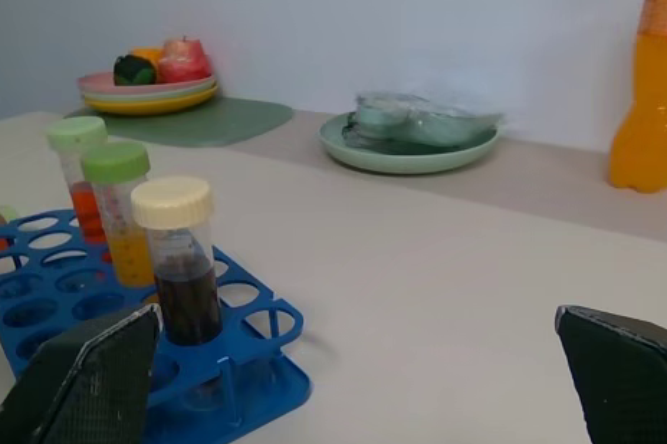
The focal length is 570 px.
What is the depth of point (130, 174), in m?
0.281
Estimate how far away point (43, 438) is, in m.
0.062
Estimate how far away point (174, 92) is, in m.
0.793
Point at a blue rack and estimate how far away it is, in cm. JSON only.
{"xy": [45, 280], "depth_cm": 31.7}
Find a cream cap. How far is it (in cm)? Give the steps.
Location: (173, 201)
Endpoints: (133, 207), (212, 198)
Size in the image = √((212 - 133)² + (207 - 198)²) = 80 px
Physical size ≈ 3.2 cm
Depth = focal length × physical size / size in the image = 570 × 3.2 / 80 = 22.8 cm
